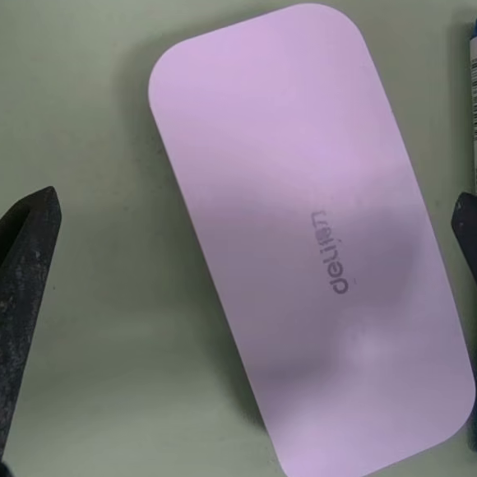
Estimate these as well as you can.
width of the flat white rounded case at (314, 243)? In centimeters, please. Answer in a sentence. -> Width-wise, the flat white rounded case at (314, 243) comes in at 6 centimeters.
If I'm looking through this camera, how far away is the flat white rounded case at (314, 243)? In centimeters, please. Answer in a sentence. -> The flat white rounded case at (314, 243) appears at a camera distance of 14 centimeters.
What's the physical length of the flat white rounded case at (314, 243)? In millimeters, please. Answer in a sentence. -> Tip to tip, the flat white rounded case at (314, 243) measures about 130 millimeters.
